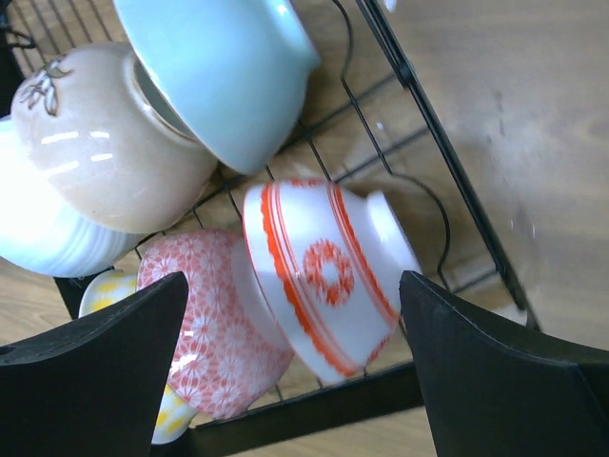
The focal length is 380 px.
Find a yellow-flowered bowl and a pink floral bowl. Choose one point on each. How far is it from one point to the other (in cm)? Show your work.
Yellow-flowered bowl: pixel (112, 286), depth: about 23.0 cm
Pink floral bowl: pixel (233, 354), depth: about 18.3 cm
Gap across the image: about 8.8 cm
Depth gap = 23.0 - 18.3 = 4.7 cm
Distance = sqrt(gap across the image^2 + depth gap^2) = sqrt(8.8^2 + 4.7^2) = 10.0 cm
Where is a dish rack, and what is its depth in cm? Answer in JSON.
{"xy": [385, 390], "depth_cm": 22.2}
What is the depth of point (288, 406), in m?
0.27
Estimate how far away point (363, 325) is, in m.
0.16
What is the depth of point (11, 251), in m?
0.22
